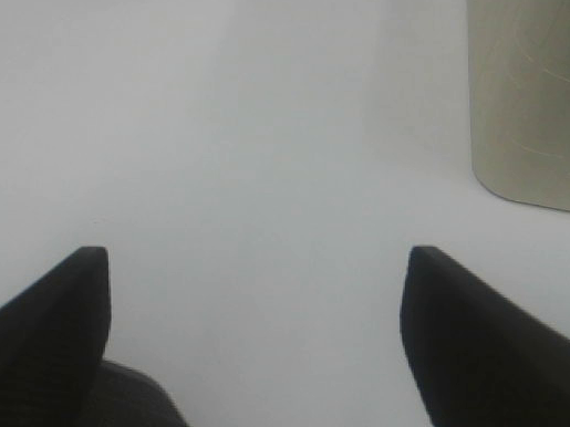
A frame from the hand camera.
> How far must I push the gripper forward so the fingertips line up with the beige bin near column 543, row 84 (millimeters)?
about 219mm
